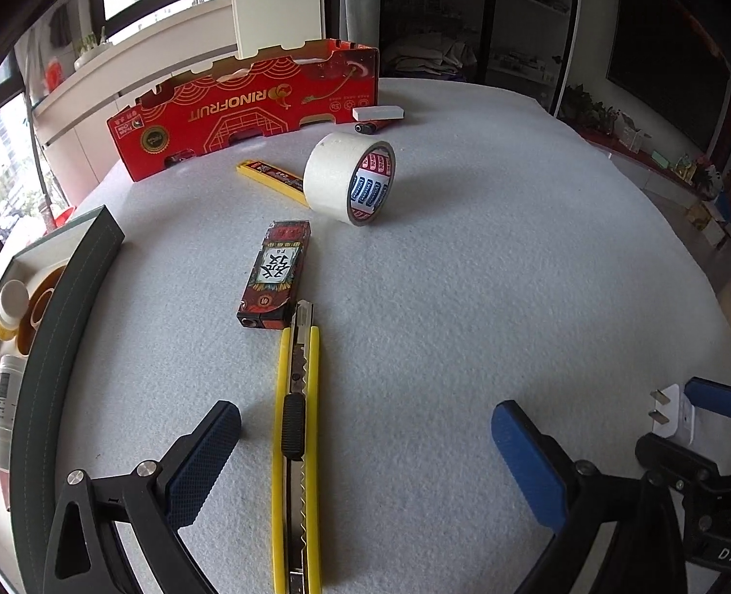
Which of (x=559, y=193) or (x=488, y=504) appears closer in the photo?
(x=488, y=504)

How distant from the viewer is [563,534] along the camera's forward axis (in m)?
0.038

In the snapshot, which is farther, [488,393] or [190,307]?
[190,307]

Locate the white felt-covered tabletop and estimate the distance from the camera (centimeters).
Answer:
(469, 289), 14.6 centimeters

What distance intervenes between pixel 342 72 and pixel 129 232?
0.247 metres

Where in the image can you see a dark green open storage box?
(77, 283)

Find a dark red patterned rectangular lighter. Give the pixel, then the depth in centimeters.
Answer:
(275, 275), 13.8 centimeters

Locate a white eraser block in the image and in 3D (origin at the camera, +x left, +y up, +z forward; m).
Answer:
[377, 112], at (-0.012, 0.188, 0.262)

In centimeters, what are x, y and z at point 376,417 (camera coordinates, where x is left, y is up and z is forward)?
(-0.4, -4.6, 10.8)

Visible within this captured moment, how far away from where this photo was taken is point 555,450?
6.7cm

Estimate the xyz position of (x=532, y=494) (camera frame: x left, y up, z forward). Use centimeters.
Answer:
(-5.1, -5.8, 6.5)

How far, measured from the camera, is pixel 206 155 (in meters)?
0.260

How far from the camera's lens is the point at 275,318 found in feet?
0.410

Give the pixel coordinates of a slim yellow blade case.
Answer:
(271, 176)

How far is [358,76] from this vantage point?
0.244m

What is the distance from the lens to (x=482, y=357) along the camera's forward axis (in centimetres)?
12.3

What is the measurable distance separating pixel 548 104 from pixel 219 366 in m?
1.734

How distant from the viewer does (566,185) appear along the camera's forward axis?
0.226 metres

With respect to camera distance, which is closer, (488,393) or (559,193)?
(488,393)

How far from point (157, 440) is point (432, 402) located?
12.2 cm

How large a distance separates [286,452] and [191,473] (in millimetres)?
37

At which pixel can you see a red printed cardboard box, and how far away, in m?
(247, 110), 0.241 m

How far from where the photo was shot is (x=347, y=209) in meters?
0.147
